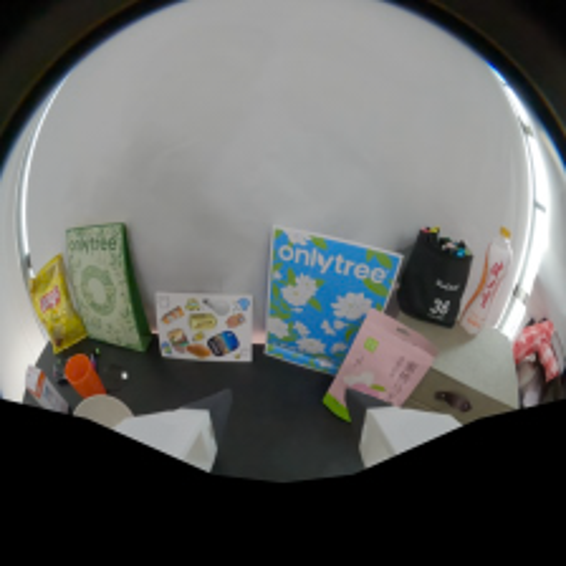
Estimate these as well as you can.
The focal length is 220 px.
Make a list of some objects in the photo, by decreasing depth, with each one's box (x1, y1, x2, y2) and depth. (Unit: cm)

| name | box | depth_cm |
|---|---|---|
| blue floral box | [265, 225, 402, 374] | 36.2 |
| black marker bag | [397, 232, 473, 328] | 31.6 |
| pink package | [323, 308, 437, 419] | 29.7 |

